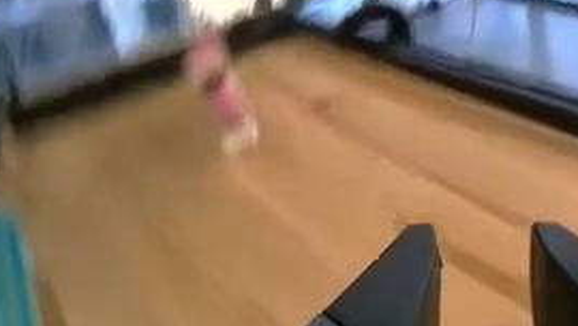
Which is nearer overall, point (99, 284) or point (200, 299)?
point (200, 299)

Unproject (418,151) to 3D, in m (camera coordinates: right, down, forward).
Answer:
(0.092, -0.008, 0.488)

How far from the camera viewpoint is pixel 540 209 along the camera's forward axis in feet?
1.270

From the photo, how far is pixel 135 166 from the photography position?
0.591 metres

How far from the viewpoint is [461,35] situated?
316.8 centimetres

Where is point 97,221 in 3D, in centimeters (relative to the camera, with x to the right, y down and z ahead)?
(-12.9, 4.0, 52.0)

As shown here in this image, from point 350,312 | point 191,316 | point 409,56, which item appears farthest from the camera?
point 409,56

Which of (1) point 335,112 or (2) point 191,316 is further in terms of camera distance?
(1) point 335,112

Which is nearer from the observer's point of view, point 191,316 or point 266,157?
point 191,316

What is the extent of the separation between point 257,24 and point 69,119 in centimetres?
22.1

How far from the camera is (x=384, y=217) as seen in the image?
1.393 ft

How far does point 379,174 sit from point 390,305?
0.399 metres

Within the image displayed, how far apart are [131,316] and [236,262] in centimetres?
6.3

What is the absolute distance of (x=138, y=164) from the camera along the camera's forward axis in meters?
0.590

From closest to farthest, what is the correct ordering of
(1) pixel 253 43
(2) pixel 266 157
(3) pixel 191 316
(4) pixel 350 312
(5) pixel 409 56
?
(4) pixel 350 312 → (3) pixel 191 316 → (2) pixel 266 157 → (5) pixel 409 56 → (1) pixel 253 43

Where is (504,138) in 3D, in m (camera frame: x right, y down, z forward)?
(0.150, -0.017, 0.471)

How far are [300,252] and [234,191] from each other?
0.340 ft

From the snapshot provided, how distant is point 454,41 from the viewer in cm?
311.3

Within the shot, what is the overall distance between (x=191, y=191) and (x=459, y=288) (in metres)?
0.235

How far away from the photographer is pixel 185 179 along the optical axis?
1.782ft

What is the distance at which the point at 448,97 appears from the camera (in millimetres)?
552

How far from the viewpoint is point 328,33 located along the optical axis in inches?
29.05

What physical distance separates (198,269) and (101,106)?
14.03 inches
